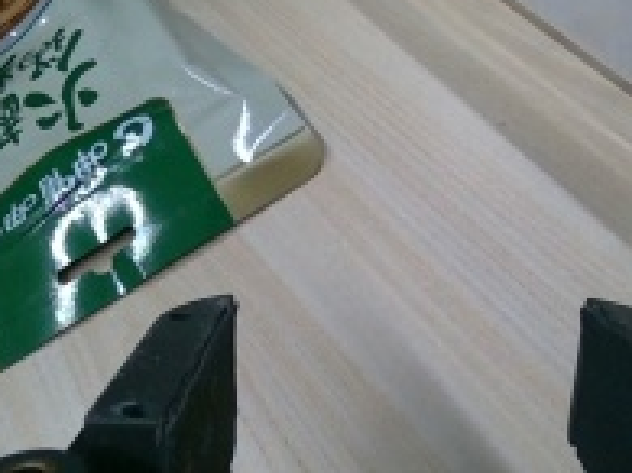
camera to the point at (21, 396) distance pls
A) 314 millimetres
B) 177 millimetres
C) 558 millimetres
B
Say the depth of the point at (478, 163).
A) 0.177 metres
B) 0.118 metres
A
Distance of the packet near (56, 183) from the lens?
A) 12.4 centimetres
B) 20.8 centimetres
B
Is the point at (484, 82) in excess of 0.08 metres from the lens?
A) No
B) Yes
B
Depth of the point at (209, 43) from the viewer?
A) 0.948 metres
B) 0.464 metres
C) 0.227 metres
C
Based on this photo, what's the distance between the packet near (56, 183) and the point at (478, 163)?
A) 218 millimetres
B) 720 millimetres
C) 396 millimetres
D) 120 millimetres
D
